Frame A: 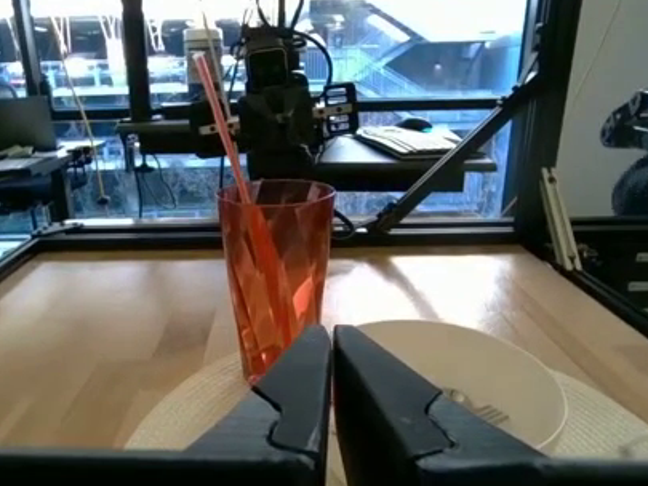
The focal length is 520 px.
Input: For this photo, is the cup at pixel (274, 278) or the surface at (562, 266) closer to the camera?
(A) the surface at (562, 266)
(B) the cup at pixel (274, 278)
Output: (B)
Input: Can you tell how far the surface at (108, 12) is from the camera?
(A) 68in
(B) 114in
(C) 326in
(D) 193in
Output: (B)
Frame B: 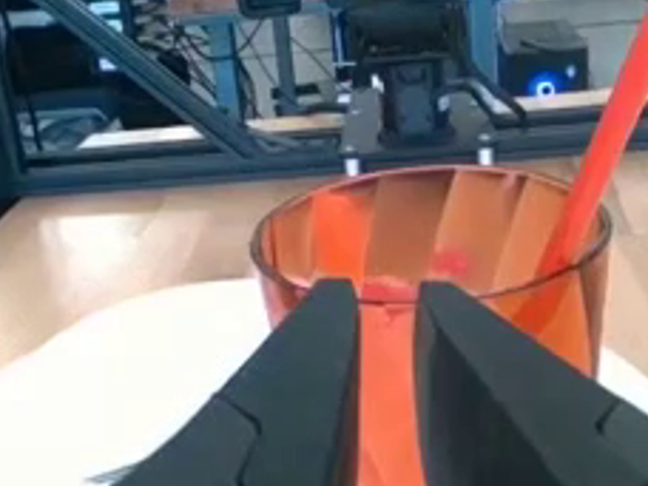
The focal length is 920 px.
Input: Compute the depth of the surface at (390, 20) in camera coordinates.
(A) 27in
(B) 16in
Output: (A)
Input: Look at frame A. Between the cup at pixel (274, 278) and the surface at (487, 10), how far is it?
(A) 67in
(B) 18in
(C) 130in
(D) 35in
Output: (C)
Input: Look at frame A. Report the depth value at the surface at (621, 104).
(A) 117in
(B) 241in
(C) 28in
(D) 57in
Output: (C)
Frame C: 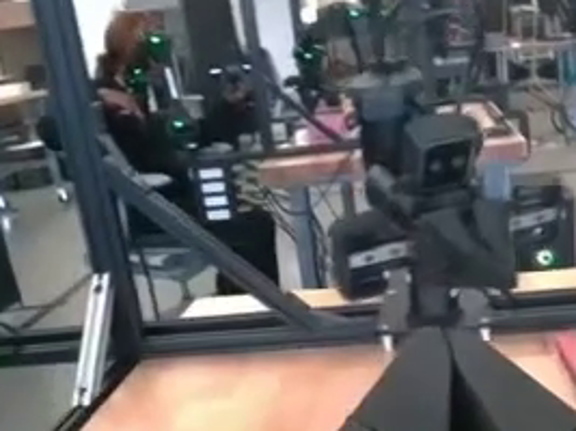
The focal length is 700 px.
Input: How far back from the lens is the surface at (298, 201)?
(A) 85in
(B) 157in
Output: (A)
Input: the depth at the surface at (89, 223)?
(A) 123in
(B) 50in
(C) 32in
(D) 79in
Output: (C)
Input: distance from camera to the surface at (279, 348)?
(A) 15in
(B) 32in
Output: (B)
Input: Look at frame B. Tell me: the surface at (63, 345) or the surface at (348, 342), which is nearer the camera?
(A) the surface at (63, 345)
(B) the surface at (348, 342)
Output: (B)
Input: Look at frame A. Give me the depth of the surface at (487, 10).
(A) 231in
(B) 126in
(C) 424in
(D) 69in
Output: (B)
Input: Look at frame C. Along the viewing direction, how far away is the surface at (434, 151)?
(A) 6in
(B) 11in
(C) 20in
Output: (C)
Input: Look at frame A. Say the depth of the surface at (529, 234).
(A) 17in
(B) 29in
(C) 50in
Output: (B)
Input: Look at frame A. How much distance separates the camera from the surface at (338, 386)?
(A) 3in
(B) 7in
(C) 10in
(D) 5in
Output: (A)
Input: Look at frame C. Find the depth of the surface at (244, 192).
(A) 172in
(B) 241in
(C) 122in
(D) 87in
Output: (D)
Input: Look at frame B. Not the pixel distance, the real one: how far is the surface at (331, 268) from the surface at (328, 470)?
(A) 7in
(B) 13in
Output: (A)
